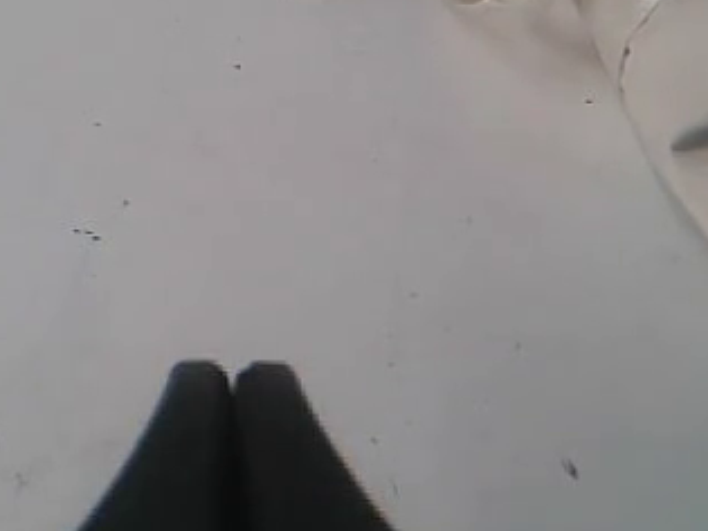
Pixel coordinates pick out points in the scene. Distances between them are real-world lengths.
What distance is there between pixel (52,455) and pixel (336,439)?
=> 0.068 m
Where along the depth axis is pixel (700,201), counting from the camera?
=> 0.301 m
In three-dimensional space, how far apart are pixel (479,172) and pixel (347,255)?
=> 0.052 m
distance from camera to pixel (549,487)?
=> 0.262 m
